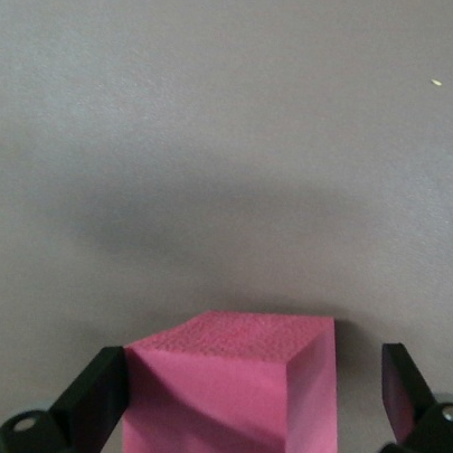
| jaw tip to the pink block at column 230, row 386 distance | 1.3 inches |
